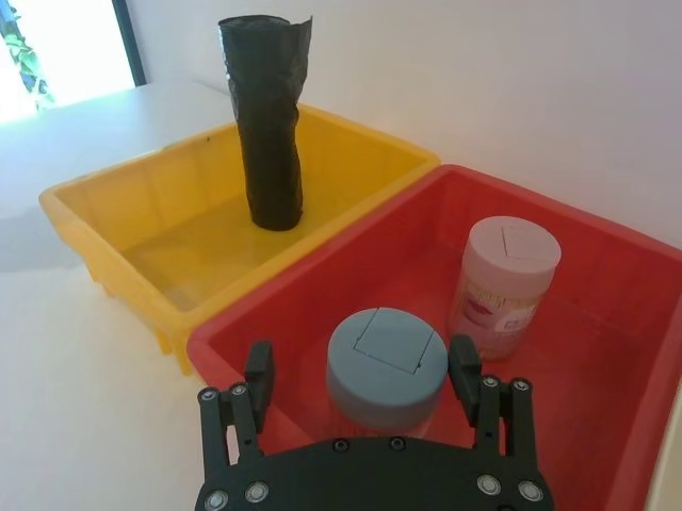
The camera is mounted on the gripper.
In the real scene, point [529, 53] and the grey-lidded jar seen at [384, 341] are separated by 25.6 cm, point to point.
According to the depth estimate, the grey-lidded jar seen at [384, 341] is 17.9 cm from the camera.
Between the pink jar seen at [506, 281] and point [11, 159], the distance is 56.8 cm.
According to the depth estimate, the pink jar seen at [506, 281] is 22.0 cm from the camera.
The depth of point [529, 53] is 30.7 cm.
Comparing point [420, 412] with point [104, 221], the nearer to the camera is point [420, 412].
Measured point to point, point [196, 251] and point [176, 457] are 18.2 cm apart.
